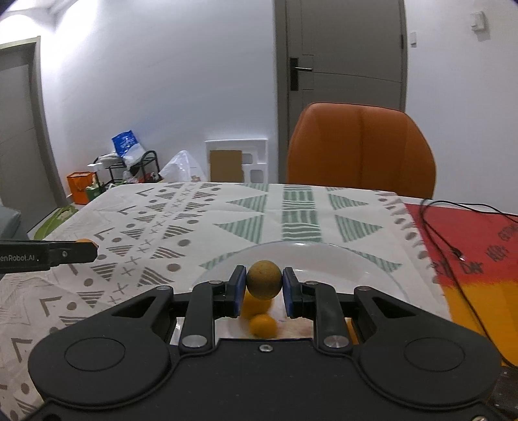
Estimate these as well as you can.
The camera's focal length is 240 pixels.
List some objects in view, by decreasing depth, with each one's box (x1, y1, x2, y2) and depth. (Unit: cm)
- orange box: [67, 172, 95, 205]; 192.5 cm
- black metal rack: [93, 150, 161, 191]; 181.7 cm
- white plastic bag: [122, 171, 139, 184]; 175.1 cm
- brown cardboard piece: [209, 150, 244, 182]; 173.3 cm
- blue and white bag: [112, 130, 145, 168]; 167.2 cm
- white plastic bag: [159, 150, 207, 182]; 161.2 cm
- gray door: [287, 0, 406, 136]; 126.0 cm
- brown leather chair: [287, 103, 436, 198]; 67.5 cm
- white plate: [193, 241, 408, 340]; 24.8 cm

